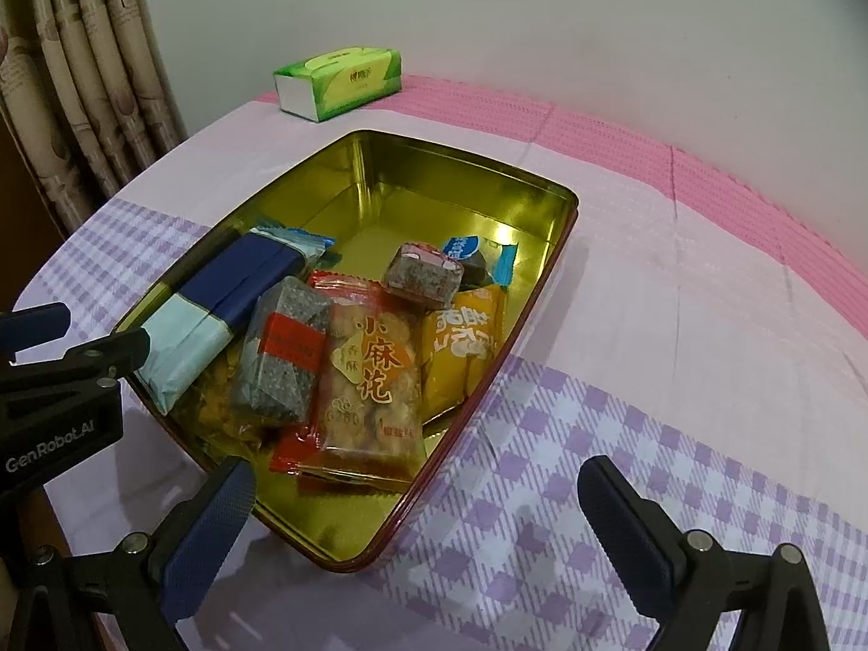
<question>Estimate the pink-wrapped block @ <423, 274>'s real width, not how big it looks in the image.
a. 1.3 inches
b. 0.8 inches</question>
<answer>a.</answer>
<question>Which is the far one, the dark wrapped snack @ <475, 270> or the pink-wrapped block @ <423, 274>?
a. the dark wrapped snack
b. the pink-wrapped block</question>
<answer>a.</answer>
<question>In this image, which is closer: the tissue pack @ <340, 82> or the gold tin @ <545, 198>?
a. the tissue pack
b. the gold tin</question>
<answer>b.</answer>
